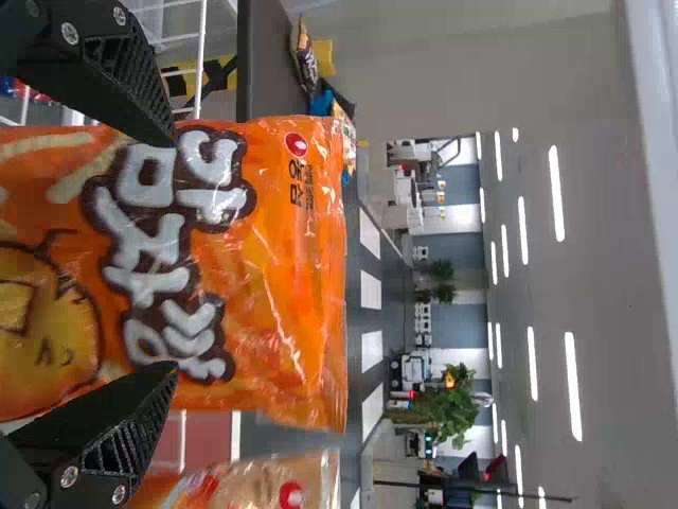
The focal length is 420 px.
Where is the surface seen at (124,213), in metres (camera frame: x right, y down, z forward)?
(-0.091, -0.016, 0.172)

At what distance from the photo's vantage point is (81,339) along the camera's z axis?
181 mm

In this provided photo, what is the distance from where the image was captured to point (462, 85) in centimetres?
170.6

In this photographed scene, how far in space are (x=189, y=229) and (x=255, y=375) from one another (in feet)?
0.235

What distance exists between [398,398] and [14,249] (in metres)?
7.912

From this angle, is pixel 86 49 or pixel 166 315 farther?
pixel 166 315

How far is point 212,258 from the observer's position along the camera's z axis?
182mm

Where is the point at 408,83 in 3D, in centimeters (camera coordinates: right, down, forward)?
(26.3, -69.0, 169.7)

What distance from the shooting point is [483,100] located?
1.806m

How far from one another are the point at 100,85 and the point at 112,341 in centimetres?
11.4

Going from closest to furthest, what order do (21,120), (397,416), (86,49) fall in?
(86,49), (21,120), (397,416)

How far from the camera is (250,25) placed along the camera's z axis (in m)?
1.017

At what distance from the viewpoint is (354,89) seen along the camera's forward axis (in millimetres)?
1753

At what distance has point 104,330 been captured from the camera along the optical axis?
18.1cm

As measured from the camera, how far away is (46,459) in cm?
9.3

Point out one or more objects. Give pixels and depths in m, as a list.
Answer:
- orange bag (274,244): 0.191 m

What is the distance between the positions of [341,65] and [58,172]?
161.9 centimetres

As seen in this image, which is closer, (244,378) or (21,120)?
(244,378)
